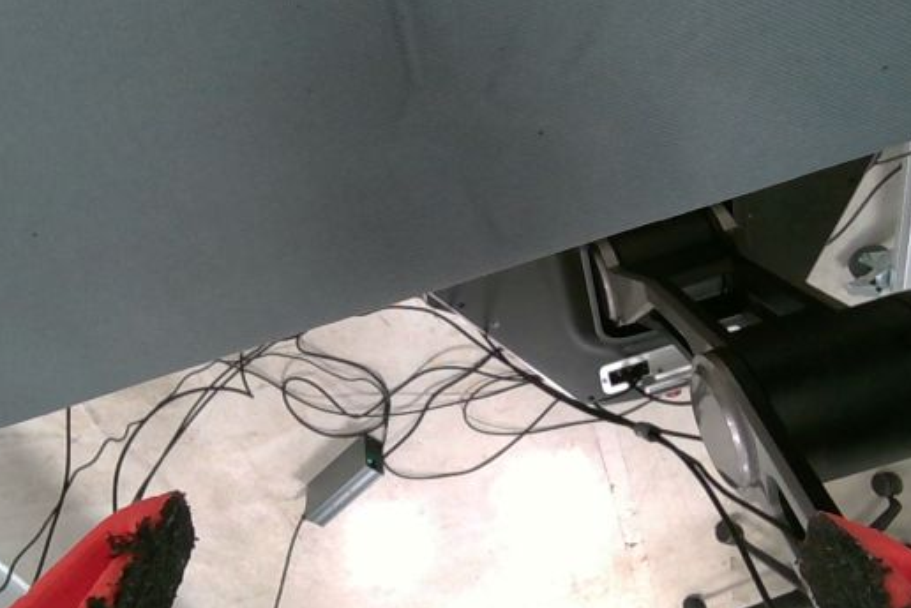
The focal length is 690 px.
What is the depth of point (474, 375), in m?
1.37
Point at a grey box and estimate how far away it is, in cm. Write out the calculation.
Pixel: (339, 485)
Endpoints: (303, 517), (382, 444)
Size in pixels = sqrt((382 - 303)^2 + (517 - 444)^2) = 108 px
Physical size ≈ 23.7 cm
Distance from the camera = focal length * physical size / size in pixels = 690 * 23.7 / 108 = 151.4 cm
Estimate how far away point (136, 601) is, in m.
0.08
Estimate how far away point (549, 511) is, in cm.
163.5
